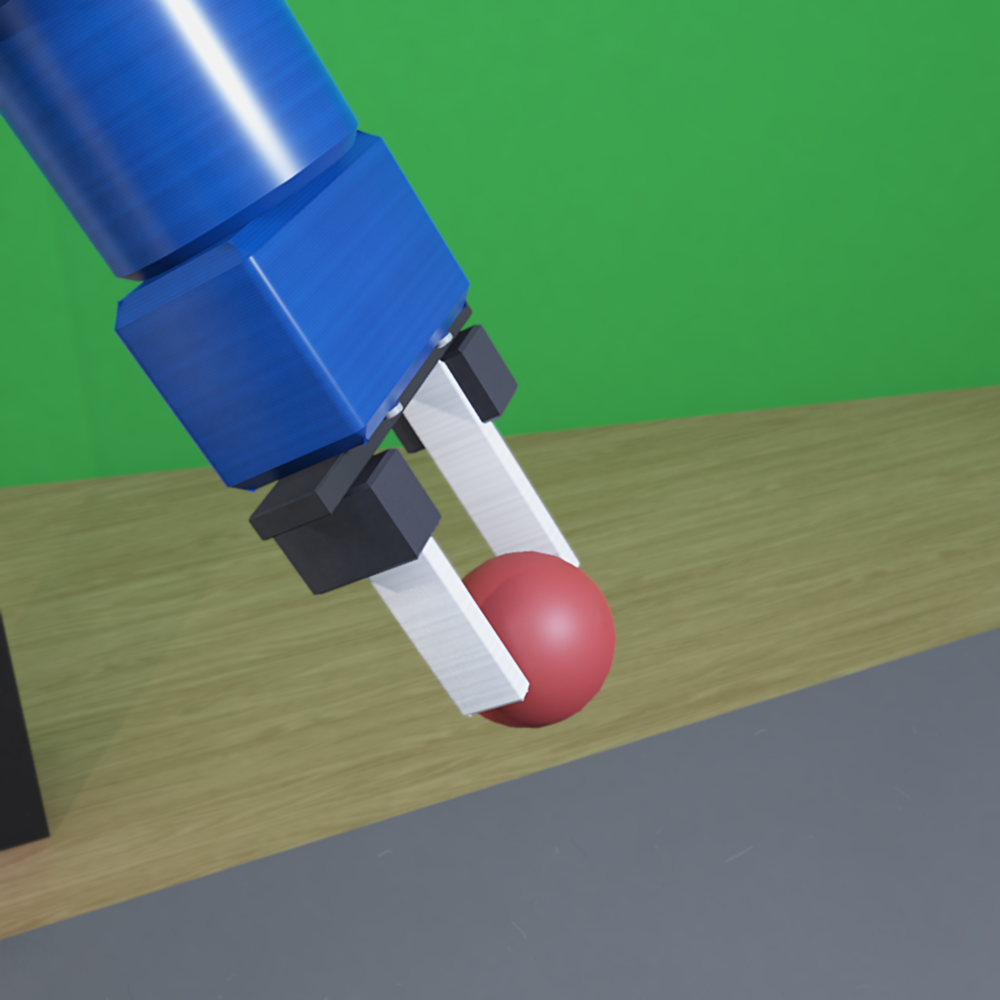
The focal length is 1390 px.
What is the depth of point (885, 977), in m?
0.607
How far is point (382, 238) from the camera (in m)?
0.302
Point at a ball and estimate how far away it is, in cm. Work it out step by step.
Pixel: (545, 633)
Edge pixels: (531, 551), (553, 723)
Size in the image = sqrt((553 - 531)**2 + (723 - 551)**2) = 173 px
Real size ~ 4.1 cm
Depth = focal length * real size / size in the image = 1390 * 4.1 / 173 = 32.9 cm
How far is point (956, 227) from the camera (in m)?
2.989
